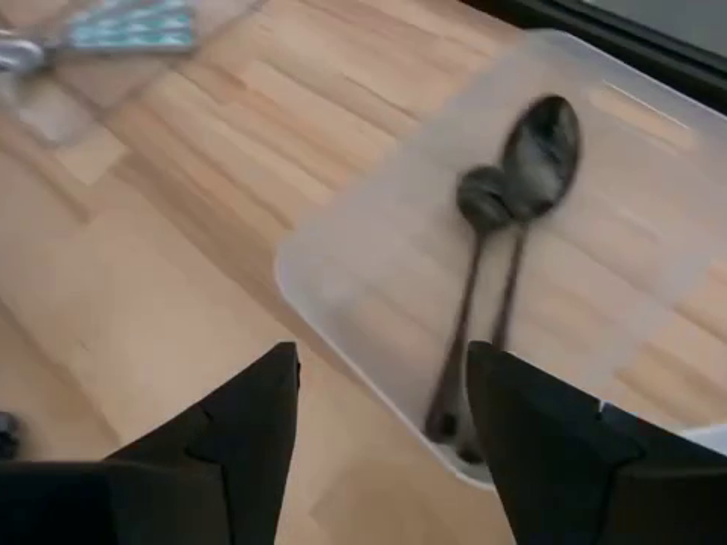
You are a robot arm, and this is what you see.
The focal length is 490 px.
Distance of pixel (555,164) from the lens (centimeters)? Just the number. 28.2
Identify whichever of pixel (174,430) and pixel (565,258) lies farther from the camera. pixel (565,258)
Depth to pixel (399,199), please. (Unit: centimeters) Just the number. 32.2
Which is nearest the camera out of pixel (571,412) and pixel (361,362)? pixel (571,412)
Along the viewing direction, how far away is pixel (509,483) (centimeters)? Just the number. 8.7
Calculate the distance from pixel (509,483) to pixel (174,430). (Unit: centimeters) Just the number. 5.8
